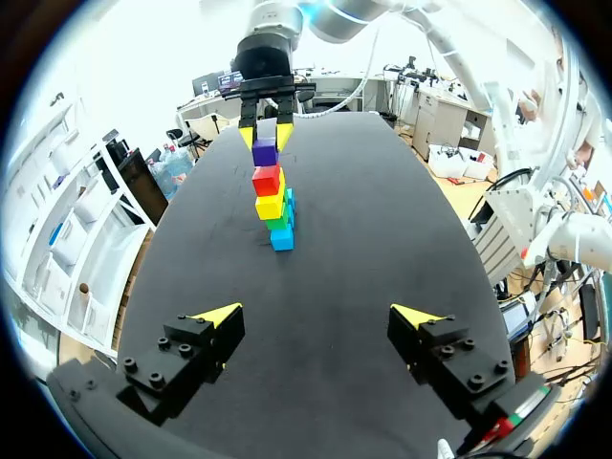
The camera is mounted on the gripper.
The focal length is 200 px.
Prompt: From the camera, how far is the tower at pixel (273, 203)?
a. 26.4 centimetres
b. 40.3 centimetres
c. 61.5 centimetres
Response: a.

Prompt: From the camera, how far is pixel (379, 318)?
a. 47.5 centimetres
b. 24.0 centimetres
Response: b.

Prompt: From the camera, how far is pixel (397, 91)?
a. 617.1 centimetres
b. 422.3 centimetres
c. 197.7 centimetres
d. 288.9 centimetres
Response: c.

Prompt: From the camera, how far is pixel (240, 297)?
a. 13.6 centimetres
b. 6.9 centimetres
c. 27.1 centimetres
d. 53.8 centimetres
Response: c.

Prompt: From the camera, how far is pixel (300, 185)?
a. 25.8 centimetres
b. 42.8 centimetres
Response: b.

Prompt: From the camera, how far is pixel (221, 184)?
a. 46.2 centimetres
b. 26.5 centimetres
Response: a.

